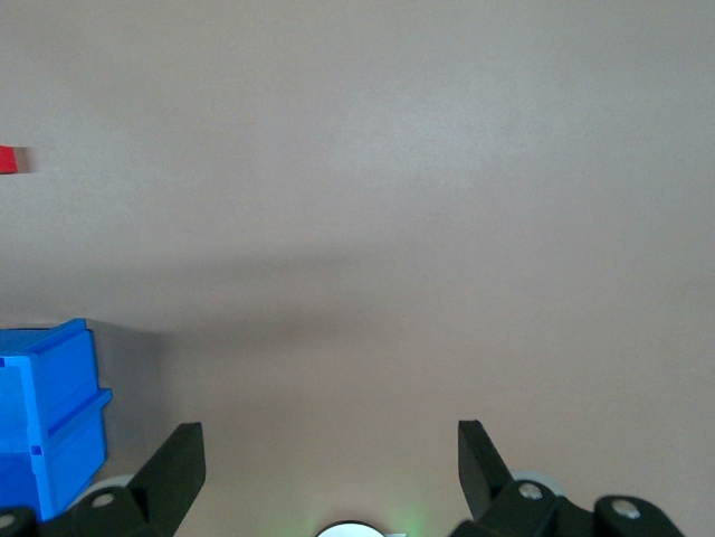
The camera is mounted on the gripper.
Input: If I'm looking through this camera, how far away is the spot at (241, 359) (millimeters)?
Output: 669
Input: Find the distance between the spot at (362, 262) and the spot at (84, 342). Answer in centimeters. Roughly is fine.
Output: 43
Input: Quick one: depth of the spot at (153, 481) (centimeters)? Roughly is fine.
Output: 11
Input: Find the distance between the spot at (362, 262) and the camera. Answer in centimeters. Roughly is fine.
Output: 64
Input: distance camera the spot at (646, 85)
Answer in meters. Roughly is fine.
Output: 0.59
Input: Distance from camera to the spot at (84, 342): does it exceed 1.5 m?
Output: no
